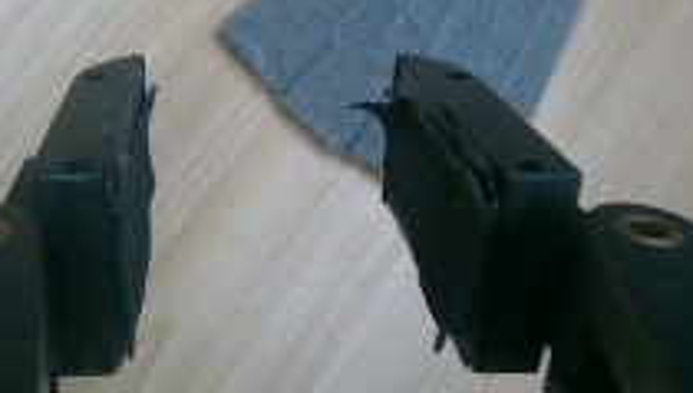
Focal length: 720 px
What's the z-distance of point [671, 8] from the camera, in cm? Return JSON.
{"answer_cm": 25.8}

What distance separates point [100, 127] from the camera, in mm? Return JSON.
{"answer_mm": 86}

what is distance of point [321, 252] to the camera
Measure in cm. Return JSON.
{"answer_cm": 20.5}

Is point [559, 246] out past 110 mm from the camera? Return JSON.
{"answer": false}

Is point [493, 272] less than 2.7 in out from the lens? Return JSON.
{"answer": false}

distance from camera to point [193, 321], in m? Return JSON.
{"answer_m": 0.190}

